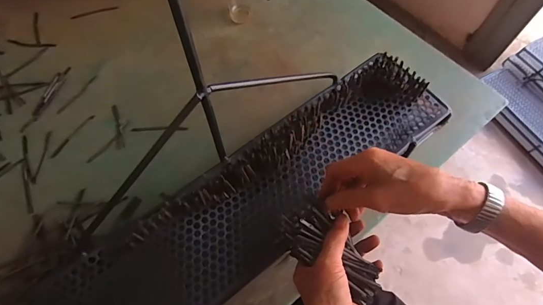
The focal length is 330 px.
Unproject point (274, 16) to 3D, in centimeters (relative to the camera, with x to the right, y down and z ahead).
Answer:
(0.7, -28.7, 70.4)

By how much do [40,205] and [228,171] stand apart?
331 millimetres

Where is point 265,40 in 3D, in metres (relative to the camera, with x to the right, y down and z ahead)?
(-0.013, -0.226, 0.675)

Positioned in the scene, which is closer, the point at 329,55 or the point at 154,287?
the point at 154,287

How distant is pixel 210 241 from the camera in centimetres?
41.0

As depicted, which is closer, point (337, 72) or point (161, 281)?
point (161, 281)

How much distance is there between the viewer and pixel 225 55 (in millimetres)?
654

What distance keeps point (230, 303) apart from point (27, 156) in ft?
1.373

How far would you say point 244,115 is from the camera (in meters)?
0.589

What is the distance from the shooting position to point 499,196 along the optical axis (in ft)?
1.020

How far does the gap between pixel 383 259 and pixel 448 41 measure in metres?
1.090

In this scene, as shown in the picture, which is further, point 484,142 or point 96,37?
point 484,142

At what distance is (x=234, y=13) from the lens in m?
0.693

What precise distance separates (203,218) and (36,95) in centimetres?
43.8

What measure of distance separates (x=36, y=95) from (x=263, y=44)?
1.435ft

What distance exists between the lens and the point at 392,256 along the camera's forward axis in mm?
1078

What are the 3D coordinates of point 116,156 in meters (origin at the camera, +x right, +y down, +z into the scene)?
(-0.260, 0.008, 0.551)

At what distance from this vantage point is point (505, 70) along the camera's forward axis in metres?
1.342

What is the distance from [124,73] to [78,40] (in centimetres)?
13.7

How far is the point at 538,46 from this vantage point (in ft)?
4.210

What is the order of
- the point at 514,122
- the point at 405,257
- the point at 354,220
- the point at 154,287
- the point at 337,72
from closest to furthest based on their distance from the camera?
the point at 354,220 → the point at 154,287 → the point at 337,72 → the point at 405,257 → the point at 514,122

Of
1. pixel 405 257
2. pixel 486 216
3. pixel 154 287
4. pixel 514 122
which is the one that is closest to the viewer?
pixel 486 216

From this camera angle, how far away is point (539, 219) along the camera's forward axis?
304 mm
